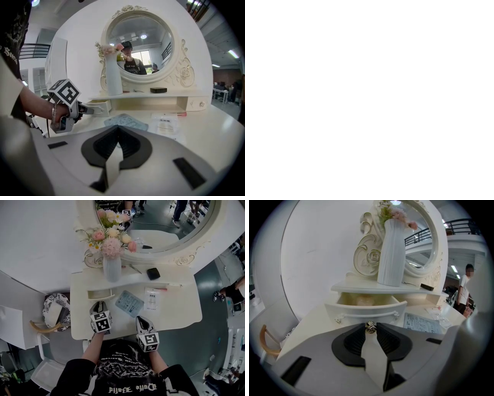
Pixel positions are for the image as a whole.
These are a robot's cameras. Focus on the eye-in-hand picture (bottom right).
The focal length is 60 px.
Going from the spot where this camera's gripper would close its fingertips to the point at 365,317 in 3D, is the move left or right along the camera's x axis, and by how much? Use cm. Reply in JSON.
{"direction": "left", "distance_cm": 1.9}

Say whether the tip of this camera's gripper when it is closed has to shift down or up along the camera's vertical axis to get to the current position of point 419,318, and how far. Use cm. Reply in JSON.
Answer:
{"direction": "down", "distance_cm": 2.4}

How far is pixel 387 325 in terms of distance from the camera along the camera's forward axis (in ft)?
0.29

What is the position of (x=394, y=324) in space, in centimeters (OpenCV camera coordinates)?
(5.8, 6.8, 12.9)

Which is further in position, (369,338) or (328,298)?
(328,298)

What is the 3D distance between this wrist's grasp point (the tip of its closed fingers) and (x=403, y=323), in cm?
10.1

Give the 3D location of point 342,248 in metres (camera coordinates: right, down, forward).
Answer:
(-0.121, -0.206, 0.184)

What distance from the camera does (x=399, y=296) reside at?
30.8 cm

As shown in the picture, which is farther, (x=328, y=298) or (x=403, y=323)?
(x=328, y=298)

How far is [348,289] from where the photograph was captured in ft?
0.41

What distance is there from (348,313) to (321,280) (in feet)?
0.87

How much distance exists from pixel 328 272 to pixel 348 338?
28.4 centimetres

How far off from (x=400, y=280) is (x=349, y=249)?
230 mm

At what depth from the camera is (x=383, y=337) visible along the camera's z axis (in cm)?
7.7

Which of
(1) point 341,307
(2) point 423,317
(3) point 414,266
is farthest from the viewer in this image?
(3) point 414,266

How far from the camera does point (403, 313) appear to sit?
0.19m

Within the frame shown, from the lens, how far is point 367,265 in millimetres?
212

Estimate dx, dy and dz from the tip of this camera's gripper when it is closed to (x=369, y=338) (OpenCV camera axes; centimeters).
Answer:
(-1.1, 3.9, 0.1)

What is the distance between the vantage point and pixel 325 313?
158mm

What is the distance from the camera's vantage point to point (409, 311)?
0.681ft

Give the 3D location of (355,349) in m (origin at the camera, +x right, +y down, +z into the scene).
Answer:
(-0.021, 0.073, 0.062)

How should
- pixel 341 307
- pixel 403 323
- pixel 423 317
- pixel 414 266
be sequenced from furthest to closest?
pixel 414 266 → pixel 423 317 → pixel 403 323 → pixel 341 307

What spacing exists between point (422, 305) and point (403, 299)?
117 mm

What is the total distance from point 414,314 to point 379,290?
17.8 centimetres

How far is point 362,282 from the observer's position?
0.628 feet

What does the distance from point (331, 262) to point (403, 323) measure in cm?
36.2

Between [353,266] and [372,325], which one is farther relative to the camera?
[353,266]
